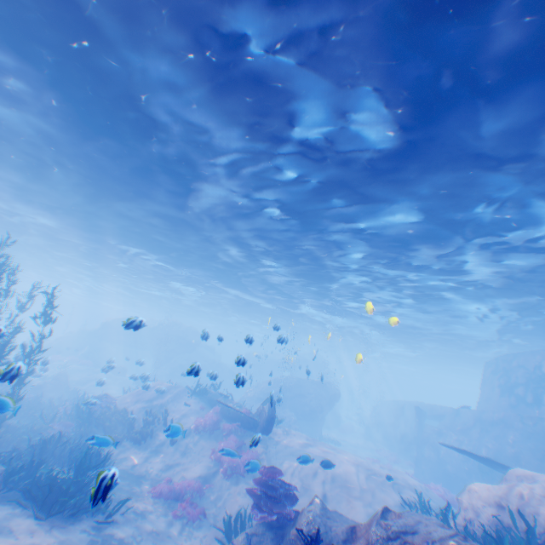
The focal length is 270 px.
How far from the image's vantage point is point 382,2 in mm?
5355

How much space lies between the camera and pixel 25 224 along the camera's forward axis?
72.6 ft

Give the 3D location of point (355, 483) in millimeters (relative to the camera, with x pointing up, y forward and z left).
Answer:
(-9100, 11766, -3585)

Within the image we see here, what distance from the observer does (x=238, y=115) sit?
27.7 feet

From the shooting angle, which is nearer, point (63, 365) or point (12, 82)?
point (12, 82)

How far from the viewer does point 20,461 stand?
980cm

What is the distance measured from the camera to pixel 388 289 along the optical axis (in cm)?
1961

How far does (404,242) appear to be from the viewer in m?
13.3

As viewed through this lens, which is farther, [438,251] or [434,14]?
[438,251]

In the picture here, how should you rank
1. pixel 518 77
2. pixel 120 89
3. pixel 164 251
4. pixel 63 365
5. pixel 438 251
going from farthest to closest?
1. pixel 63 365
2. pixel 164 251
3. pixel 438 251
4. pixel 120 89
5. pixel 518 77

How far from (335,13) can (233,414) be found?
18297mm

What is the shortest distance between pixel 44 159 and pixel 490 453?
31.3 m

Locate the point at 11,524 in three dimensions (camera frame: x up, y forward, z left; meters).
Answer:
(-6.04, 6.54, 6.27)

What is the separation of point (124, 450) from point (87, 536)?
25.1ft

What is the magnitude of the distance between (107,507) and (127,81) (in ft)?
42.3

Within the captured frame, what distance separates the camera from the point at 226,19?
20.1 feet

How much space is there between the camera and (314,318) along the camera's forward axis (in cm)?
3316

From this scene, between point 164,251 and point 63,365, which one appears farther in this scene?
point 63,365

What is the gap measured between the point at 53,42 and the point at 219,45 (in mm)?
4798

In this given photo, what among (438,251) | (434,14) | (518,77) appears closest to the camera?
(434,14)

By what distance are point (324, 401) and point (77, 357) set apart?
29913 mm

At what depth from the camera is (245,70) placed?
711 cm

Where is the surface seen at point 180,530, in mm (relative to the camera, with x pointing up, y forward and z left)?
(-8803, 9312, 3128)
